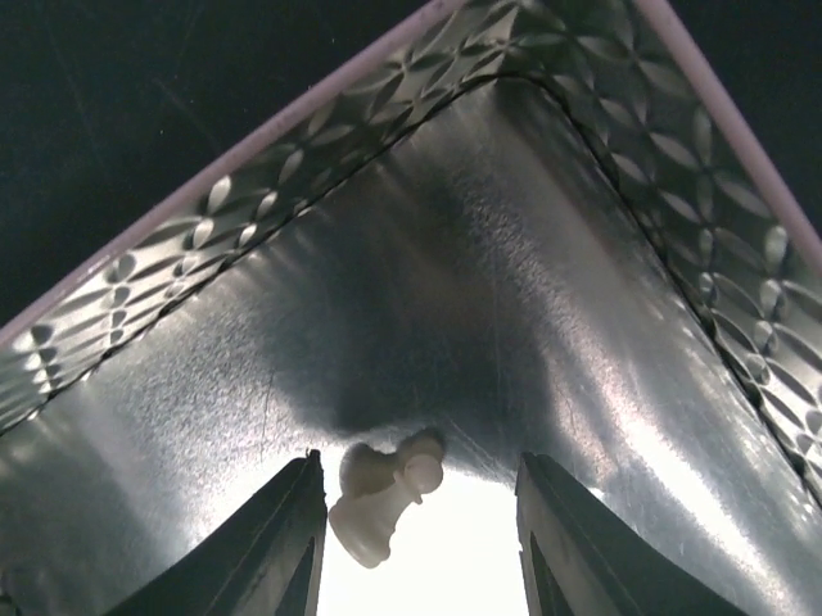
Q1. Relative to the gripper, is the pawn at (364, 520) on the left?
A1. yes

